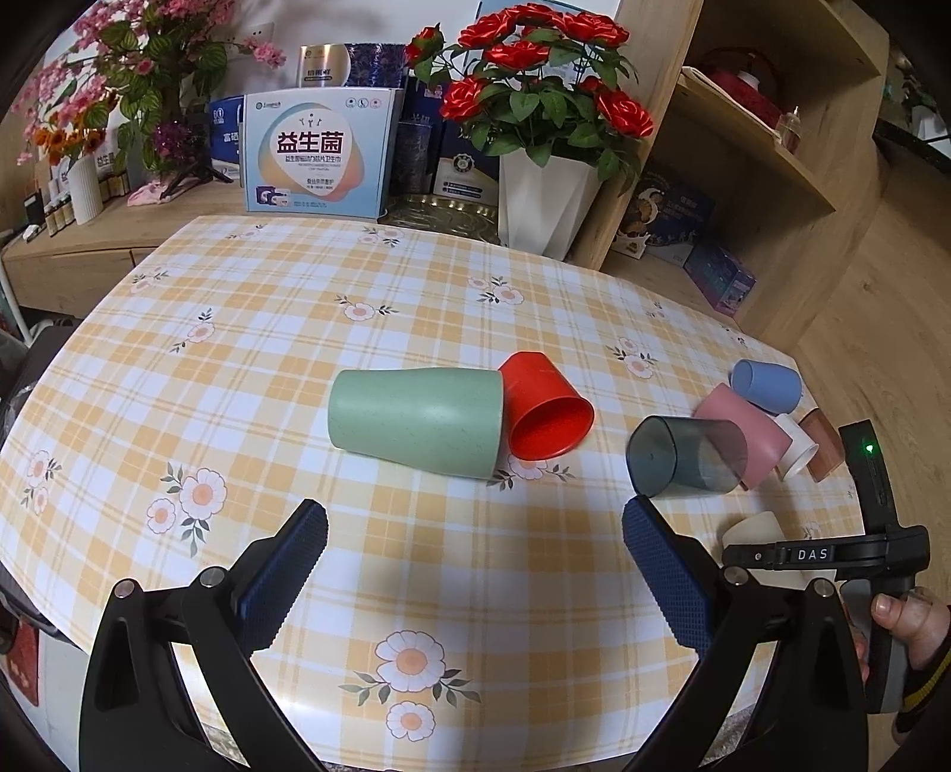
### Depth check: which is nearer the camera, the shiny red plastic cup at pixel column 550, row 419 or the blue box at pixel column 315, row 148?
That's the shiny red plastic cup.

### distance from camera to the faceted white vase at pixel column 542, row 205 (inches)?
Around 18.7 inches.

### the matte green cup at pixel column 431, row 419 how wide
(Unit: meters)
About 0.062 meters.

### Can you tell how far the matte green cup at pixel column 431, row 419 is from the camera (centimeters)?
Looks like 21.0 centimeters.

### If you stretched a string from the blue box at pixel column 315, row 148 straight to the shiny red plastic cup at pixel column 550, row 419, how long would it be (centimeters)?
It comes to 56.2 centimeters.

